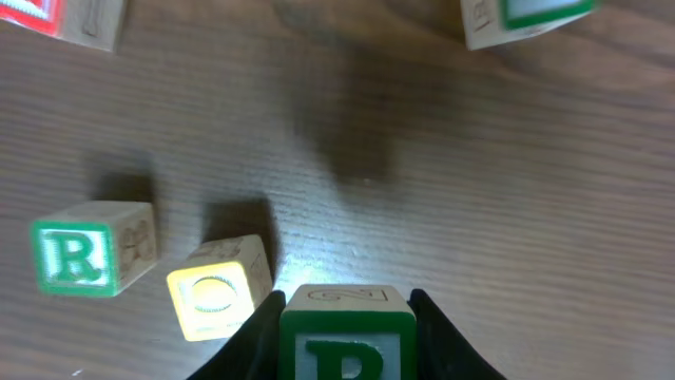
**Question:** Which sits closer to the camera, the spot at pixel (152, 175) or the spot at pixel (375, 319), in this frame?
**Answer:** the spot at pixel (375, 319)

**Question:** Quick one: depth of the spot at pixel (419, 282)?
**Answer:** about 0.160 metres

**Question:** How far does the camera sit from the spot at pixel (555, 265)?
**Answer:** about 0.158 metres

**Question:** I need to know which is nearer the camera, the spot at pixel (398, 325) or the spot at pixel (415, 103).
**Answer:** the spot at pixel (398, 325)

